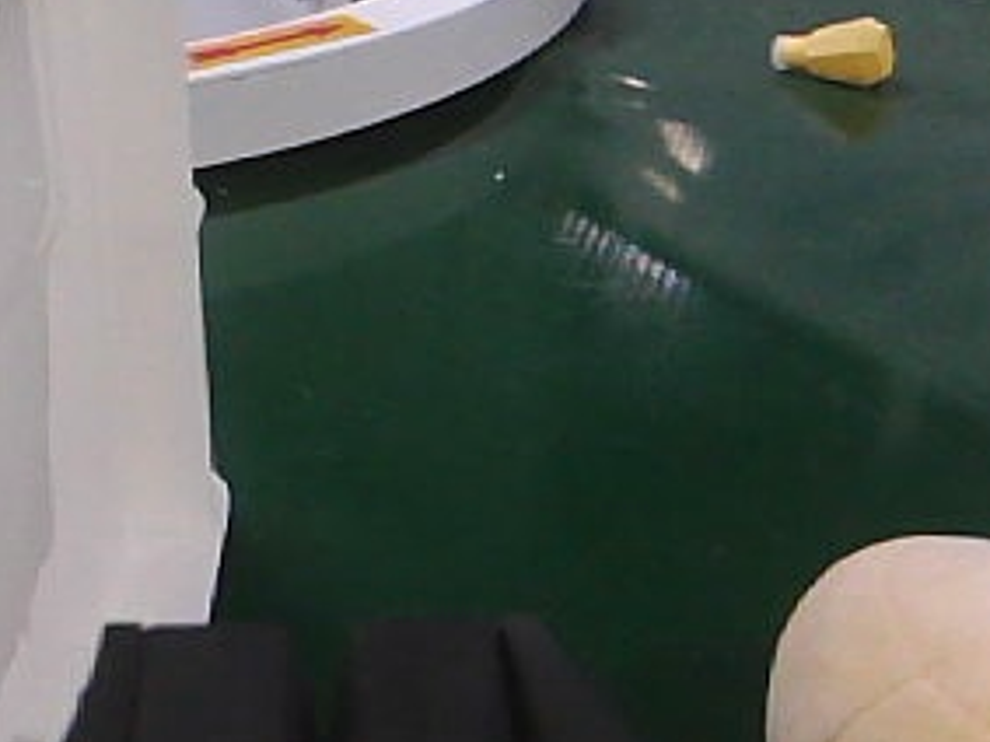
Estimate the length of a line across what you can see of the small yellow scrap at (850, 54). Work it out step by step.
True size ≈ 4.6 cm
Endpoints: (771, 54), (897, 54)
Size in pixels = 897 − 771 = 126 px
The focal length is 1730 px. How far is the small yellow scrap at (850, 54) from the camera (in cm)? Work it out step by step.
Depth = focal length × true size / size in pixels = 1730 × 4.6 / 126 = 63.2 cm
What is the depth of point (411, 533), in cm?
40.4
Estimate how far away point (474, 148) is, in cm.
61.6
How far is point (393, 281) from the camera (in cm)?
52.3
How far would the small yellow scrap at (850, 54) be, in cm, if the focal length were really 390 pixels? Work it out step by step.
Depth = focal length × true size / size in pixels = 390 × 4.6 / 126 = 14.2 cm
